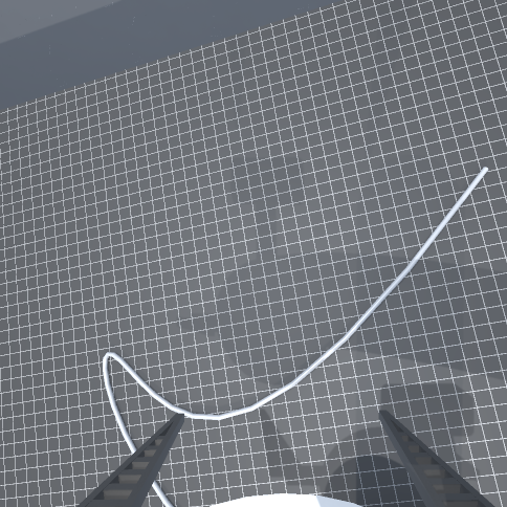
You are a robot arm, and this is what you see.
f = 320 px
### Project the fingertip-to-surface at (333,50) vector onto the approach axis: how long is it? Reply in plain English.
Close to 6.2 inches.

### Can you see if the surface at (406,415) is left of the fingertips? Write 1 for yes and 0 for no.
0

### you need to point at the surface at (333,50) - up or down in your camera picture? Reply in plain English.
Up in the wrist-cam view.

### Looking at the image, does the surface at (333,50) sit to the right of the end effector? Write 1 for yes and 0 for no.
1

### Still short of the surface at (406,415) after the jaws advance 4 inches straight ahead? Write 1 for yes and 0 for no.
0

